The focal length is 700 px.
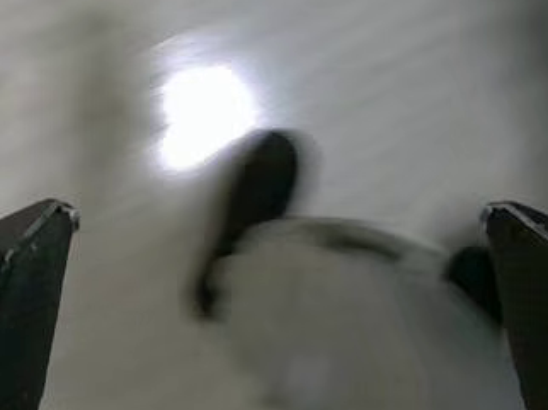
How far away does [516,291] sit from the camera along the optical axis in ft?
0.356

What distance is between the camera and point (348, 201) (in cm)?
65.6

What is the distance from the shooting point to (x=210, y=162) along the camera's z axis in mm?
628

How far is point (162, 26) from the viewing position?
628mm

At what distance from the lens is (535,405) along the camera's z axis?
10.0 centimetres

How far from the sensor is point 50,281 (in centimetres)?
10.1
